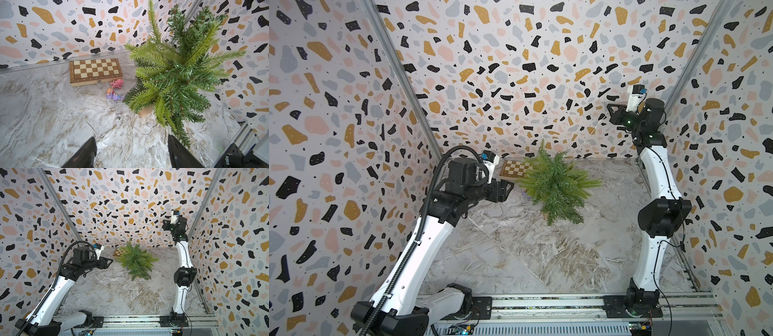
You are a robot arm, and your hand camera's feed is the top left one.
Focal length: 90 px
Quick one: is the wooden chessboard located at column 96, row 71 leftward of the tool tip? yes
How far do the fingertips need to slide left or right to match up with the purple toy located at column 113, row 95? left 8.8 cm
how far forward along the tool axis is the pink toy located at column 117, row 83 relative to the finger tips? 36.3 cm
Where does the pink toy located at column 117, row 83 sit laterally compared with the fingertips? left 7.9 cm
